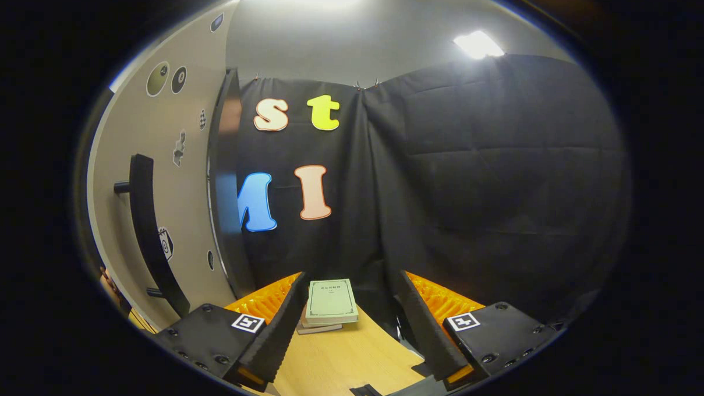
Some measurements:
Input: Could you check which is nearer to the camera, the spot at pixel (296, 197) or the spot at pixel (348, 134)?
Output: The spot at pixel (296, 197), I think.
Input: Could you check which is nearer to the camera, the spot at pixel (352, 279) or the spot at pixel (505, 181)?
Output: The spot at pixel (505, 181), I think.
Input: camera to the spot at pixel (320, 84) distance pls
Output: Maybe 40.9 in.
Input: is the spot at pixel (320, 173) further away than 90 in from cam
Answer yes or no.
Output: No.
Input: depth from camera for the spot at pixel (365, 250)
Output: Close to 36.9 in.
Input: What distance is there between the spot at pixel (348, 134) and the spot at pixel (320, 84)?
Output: Around 19.6 in.
